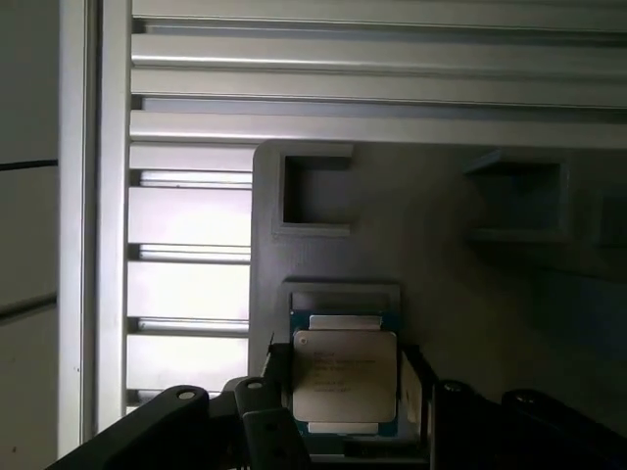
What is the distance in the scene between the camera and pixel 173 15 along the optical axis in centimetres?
20.1

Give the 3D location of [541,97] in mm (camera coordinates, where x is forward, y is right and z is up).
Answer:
(202, 120, 75)

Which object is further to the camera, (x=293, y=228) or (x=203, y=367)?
(x=203, y=367)

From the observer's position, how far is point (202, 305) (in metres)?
0.207

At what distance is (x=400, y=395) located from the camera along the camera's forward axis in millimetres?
159

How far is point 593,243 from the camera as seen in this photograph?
200 mm

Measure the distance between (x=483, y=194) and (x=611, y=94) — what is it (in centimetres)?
8.8

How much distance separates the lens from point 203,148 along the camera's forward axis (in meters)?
0.204

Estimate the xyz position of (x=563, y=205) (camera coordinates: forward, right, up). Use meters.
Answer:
(0.160, 0.104, 0.014)

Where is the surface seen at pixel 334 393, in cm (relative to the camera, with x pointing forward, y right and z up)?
(15.7, 0.8, -6.2)

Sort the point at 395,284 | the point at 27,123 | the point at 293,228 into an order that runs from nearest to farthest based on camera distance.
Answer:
the point at 293,228 < the point at 395,284 < the point at 27,123

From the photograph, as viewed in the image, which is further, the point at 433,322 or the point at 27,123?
the point at 27,123

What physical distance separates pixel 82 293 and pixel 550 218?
232mm

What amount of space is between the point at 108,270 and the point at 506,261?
210 mm

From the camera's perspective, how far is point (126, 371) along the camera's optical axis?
20.8 cm

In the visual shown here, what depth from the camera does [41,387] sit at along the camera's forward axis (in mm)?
1042

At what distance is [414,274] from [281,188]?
0.086 m

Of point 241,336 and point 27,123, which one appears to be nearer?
point 241,336

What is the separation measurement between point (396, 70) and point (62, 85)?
6.94 inches

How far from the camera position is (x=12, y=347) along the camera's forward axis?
1037 mm

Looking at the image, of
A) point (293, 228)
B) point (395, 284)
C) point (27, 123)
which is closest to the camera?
point (293, 228)

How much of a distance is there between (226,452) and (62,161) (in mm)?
177

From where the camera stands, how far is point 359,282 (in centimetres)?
19.9
